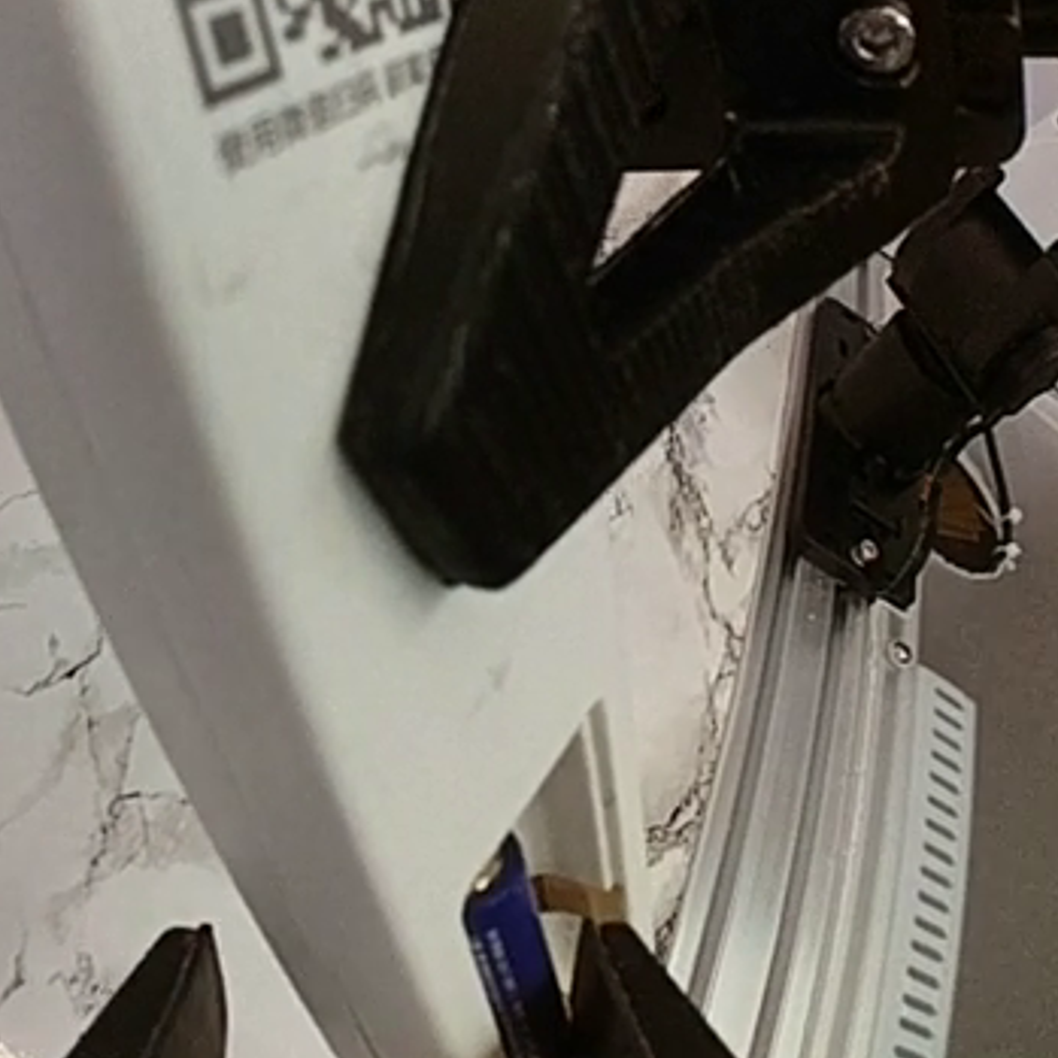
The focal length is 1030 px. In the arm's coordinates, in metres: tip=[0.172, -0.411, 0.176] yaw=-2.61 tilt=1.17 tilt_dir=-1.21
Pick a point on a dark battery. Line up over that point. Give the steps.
Dark battery: at (498, 914)
Spot straight below the gripper: (396, 974)
Error right in the picture ≈ 0.001 m
Error up in the picture ≈ 0.001 m
Picture right, in the arm's axes = (cos(yaw), sin(yaw)) = (cos(-2.61), sin(-2.61)) = (-0.862, -0.507)
Picture up, in the arm's axes = (-sin(yaw), cos(yaw)) = (0.507, -0.862)
Move = error right · picture right + error up · picture up = 0.001 · (-0.862, -0.507) + 0.001 · (0.507, -0.862) = (0.000, -0.001) m
Goal = tip + move = (0.172, -0.411) + (0.000, -0.001) = (0.172, -0.412) m
Distance to move = √(0.000² + (-0.001)²) = 0.001 m
Lined up already (within 0.02 m)? 0.001 < 0.02, so yes
